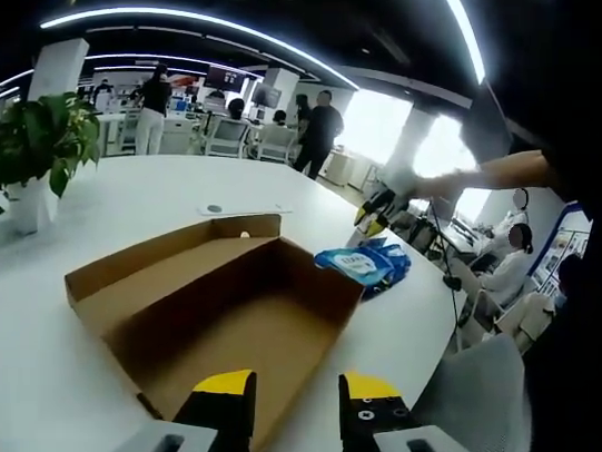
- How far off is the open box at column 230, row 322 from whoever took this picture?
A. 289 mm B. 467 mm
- A
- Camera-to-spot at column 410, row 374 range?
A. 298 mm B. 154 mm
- A
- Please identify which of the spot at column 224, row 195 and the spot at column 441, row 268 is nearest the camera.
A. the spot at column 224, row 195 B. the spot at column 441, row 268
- A
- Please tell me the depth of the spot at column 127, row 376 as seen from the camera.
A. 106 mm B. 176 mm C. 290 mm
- A
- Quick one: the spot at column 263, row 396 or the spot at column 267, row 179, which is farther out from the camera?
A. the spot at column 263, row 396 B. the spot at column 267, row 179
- B
